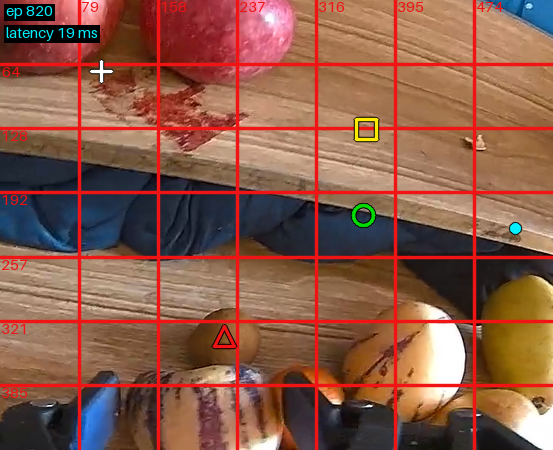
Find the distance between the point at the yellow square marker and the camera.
234 mm
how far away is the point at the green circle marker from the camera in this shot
246 mm
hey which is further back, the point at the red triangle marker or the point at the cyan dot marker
the point at the cyan dot marker
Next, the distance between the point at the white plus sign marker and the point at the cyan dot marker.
209 mm
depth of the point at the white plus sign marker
209 mm
